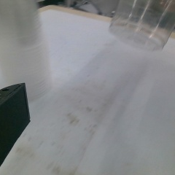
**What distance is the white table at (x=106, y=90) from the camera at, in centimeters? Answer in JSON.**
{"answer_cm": 28}

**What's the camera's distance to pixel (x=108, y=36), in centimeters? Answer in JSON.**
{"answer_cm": 46}

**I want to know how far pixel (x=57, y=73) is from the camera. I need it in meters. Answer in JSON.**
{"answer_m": 0.30}

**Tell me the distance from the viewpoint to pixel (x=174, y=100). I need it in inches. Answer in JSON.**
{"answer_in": 11}

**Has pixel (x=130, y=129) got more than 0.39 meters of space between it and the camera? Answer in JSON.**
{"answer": false}

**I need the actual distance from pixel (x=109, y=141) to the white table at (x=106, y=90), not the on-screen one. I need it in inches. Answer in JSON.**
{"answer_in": 4}

